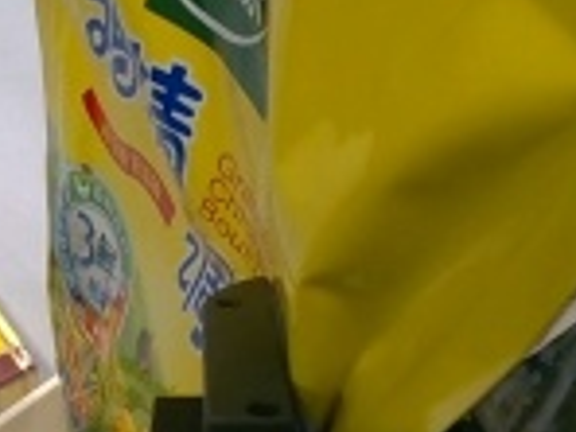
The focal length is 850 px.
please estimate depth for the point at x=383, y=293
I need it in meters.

Approximately 0.07 metres.

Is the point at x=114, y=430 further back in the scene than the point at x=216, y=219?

Yes.

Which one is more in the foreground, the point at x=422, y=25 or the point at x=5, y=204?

The point at x=422, y=25.

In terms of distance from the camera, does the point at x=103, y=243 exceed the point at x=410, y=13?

Yes.

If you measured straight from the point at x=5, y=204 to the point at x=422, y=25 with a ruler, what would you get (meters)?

Approximately 0.34 metres.

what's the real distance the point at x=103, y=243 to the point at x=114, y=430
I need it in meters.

Approximately 0.04 metres.

